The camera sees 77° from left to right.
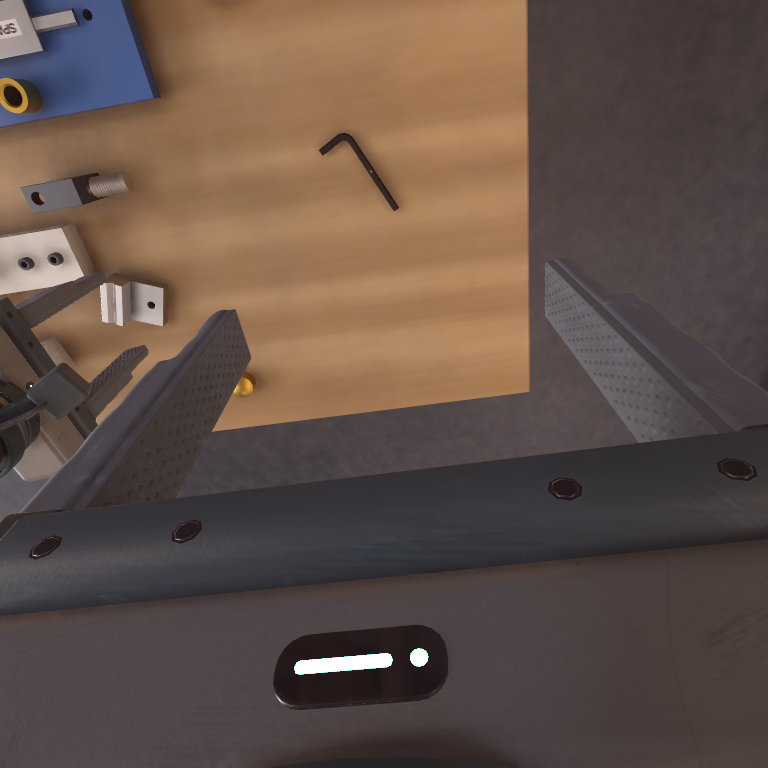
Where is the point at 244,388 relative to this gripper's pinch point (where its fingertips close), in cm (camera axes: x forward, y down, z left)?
(42.0, 3.6, 18.3)

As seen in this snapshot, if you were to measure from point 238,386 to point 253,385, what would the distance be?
0.019 metres

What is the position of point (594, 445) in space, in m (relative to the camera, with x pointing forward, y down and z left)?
(1.707, 0.217, -0.743)

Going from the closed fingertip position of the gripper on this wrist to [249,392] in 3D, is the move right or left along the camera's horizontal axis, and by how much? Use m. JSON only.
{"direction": "left", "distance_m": 0.178}

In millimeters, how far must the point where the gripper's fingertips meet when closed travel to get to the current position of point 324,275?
385

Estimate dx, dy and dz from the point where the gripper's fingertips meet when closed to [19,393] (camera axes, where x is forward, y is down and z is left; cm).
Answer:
(12.4, 3.7, 25.1)

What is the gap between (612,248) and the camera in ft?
4.473

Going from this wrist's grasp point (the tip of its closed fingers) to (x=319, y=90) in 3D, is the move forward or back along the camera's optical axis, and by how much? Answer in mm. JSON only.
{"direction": "forward", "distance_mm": 272}

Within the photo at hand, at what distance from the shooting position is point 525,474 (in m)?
0.075

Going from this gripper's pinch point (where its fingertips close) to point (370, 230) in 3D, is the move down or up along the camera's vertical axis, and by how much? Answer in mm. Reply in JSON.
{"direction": "up", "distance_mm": 142}

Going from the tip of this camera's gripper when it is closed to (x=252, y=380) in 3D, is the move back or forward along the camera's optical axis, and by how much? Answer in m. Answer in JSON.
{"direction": "forward", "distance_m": 0.428}

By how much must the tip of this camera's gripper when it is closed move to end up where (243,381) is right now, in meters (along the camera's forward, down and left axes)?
(0.417, 0.027, 0.184)

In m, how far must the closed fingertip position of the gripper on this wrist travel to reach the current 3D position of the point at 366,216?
0.366

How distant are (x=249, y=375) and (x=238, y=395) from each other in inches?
1.17

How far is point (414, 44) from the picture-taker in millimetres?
458

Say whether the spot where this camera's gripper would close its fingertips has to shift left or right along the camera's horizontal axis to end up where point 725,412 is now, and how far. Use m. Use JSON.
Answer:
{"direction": "right", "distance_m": 0.065}

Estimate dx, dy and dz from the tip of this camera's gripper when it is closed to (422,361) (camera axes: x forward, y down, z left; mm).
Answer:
(421, 1, -47)

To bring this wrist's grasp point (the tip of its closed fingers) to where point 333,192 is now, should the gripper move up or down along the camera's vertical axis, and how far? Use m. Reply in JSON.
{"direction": "up", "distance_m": 0.177}

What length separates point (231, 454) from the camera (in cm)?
174.3

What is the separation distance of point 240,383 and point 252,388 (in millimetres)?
17
